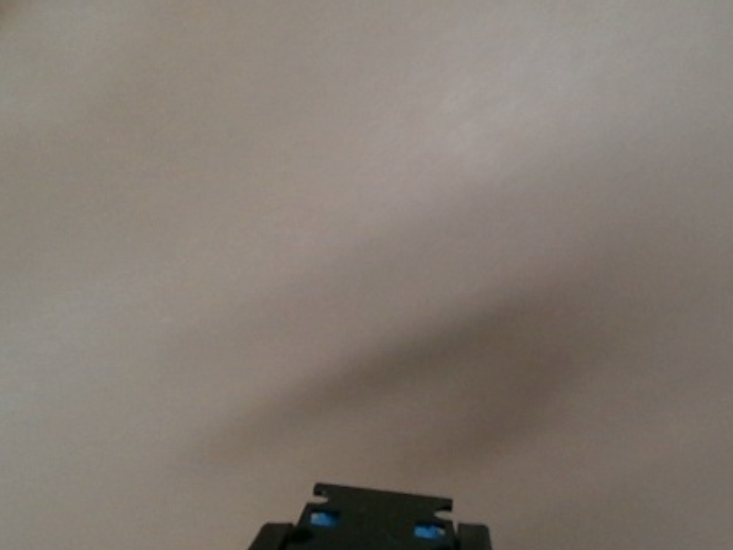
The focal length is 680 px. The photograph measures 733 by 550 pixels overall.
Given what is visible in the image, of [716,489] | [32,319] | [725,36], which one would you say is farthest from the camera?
[32,319]

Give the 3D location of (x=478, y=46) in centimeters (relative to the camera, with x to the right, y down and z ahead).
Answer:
(6.8, -13.8, 41.8)

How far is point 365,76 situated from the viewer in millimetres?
434

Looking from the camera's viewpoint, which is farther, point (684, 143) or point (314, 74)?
point (314, 74)

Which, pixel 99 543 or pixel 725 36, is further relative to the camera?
pixel 99 543

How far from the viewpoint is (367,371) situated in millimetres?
467

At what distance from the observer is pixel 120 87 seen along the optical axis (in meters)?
0.464

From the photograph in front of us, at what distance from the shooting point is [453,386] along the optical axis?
0.458 meters

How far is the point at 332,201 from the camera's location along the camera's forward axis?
0.452 m

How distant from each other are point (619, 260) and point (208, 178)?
272 mm

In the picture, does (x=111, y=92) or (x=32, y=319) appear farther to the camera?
(x=32, y=319)

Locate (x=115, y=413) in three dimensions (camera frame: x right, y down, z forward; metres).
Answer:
(-0.183, 0.102, 0.508)

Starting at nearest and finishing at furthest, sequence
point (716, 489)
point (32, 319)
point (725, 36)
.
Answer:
point (725, 36) → point (716, 489) → point (32, 319)

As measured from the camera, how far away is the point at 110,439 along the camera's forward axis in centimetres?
51.3

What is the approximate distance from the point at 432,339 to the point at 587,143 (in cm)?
15.9

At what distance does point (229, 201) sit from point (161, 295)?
0.275 ft

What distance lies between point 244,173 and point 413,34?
140mm

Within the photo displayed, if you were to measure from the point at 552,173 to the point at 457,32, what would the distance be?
10.3cm

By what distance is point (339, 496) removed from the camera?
0.539 feet

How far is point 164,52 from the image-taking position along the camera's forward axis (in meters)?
0.455

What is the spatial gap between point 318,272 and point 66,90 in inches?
8.02

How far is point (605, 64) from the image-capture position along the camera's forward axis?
1.333 ft

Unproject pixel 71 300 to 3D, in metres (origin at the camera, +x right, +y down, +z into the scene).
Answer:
(-0.208, 0.019, 0.499)
